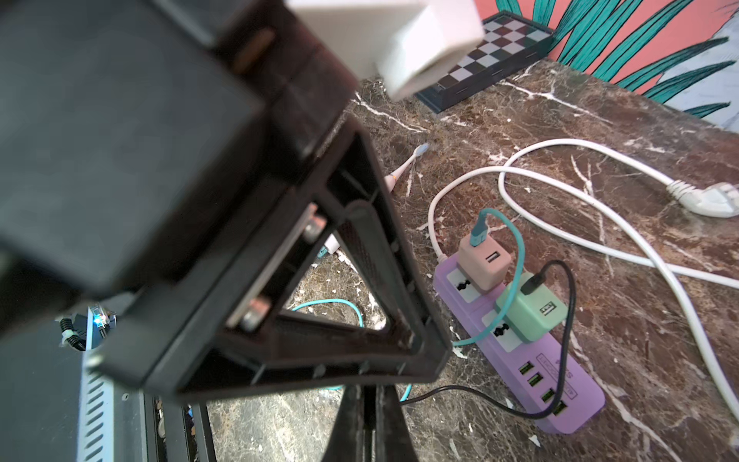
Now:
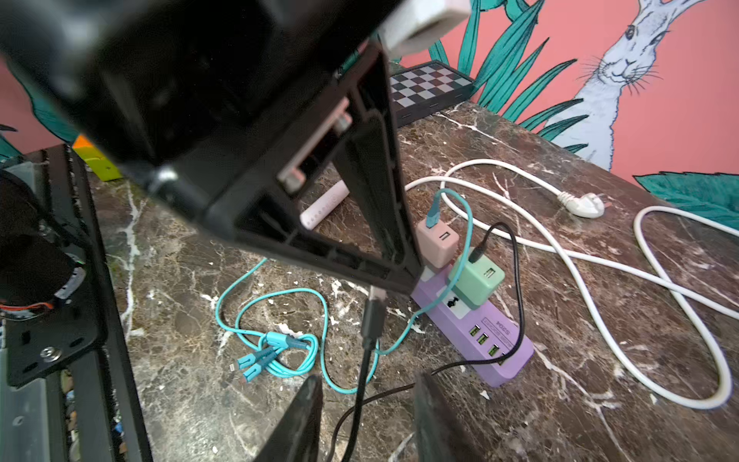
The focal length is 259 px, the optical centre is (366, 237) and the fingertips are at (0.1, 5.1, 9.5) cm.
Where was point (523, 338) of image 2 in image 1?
[592, 383]
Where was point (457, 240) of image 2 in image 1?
[508, 263]
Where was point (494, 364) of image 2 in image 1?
[547, 416]
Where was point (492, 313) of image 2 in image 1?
[551, 349]
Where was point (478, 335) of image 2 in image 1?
[530, 374]
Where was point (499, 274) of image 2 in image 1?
[561, 311]
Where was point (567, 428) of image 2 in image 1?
out of view
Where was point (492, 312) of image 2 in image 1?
[551, 347]
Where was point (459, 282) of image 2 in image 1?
[509, 313]
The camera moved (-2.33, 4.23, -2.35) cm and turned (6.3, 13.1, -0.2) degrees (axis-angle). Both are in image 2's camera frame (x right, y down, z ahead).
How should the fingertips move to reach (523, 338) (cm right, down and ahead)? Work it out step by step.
In image 1: (592, 383)
Lens distortion: small
With the camera's turn undone = (592, 383) rotated by (-6.3, -13.1, 0.2) degrees = (514, 397)
Parallax in y = 397 - 338 = 59 px
Pixels from centre = 397 - 237 = 160 px
Depth = (focal length × move down - pixels from centre × move ahead) / parallax = (259 × 4.23 - 160 × (-2.35)) / 59 = (1095.57 - (-376)) / 59 = 1471.57 / 59 = 24.9 cm
Right of the camera ≈ 15.2 cm
Down from the camera ≈ 9.0 cm
From the fingertips = (right, down, depth) - fingertips = (15.2, 9.0, 24.9) - (0.1, 5.1, 9.5) = (15.1, 3.9, 15.4) cm
Would closing now pinch that exact spot? no
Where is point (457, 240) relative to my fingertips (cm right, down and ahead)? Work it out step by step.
In image 1: (508, 263)
Lens distortion: small
With the camera's turn undone = (508, 263) rotated by (-6.3, -13.1, 0.2) degrees = (440, 289)
Parallax in y = 289 - 240 = 49 px
Pixels from centre = 289 - 237 = 52 px
Depth = (focal length × move down - pixels from centre × move ahead) / parallax = (259 × 4.23 - 52 × (-2.35)) / 49 = (1095.57 - (-122.2)) / 49 = 1217.77 / 49 = 24.9 cm
Right of the camera = (x - centre x) × depth / focal length = (457 - 366) × 24.9 / 259 = 8.7 cm
Down from the camera = (y - centre y) × depth / focal length = (240 - 237) × 24.9 / 259 = 0.3 cm
From the fingertips = (right, down, depth) - fingertips = (8.7, 0.3, 24.9) - (0.1, 5.1, 9.5) = (8.6, -4.8, 15.4) cm
Would closing now pinch that exact spot? no
